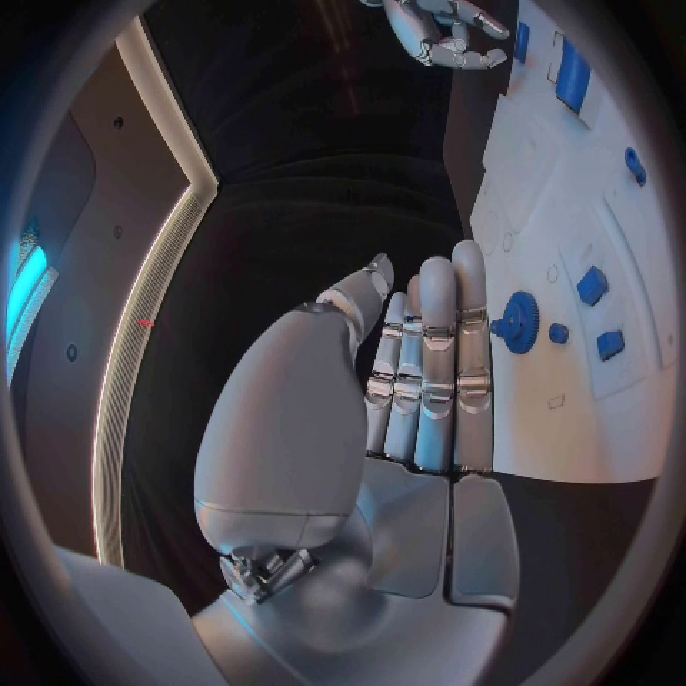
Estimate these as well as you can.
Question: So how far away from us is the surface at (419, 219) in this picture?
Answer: about 69.5 cm

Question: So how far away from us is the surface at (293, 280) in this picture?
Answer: about 73.0 cm

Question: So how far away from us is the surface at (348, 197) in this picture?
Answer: about 81.5 cm

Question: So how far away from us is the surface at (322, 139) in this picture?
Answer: about 93.0 cm

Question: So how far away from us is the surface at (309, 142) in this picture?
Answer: about 96.6 cm

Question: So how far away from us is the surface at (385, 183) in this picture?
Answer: about 79.7 cm

